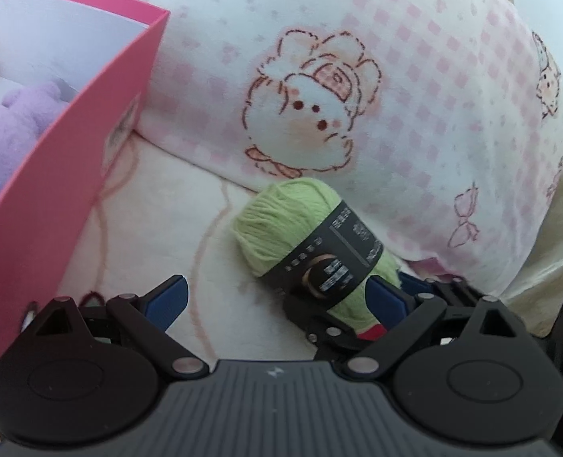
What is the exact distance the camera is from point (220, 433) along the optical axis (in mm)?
43

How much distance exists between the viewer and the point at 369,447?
0.130 feet

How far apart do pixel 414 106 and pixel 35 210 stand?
27.9cm

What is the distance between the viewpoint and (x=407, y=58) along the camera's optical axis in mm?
218

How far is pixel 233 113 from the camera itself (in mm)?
208

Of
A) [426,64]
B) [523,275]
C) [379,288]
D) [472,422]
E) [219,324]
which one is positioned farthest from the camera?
[523,275]

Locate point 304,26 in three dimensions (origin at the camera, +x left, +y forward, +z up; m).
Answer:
(-0.019, 0.194, 0.156)

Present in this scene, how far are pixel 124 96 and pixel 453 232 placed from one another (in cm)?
32.6

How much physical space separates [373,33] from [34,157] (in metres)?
0.252

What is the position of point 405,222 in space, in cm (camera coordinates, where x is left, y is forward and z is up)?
(-12.5, 28.2, 0.5)

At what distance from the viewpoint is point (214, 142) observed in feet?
0.726

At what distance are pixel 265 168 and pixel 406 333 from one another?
7.54 inches

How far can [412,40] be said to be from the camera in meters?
0.212

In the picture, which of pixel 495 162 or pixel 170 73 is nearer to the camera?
pixel 170 73

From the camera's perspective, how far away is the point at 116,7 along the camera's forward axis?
0.404ft

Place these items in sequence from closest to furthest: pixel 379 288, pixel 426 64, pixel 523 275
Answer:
pixel 379 288 → pixel 426 64 → pixel 523 275

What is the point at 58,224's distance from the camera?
0.109 metres

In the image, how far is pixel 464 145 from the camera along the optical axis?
258 millimetres

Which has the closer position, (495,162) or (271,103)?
(271,103)

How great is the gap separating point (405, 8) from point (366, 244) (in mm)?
216

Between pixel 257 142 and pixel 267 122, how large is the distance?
0.060ft

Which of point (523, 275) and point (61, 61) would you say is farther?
point (523, 275)

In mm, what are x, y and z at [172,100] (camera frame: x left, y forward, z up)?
(81, 197, 94)
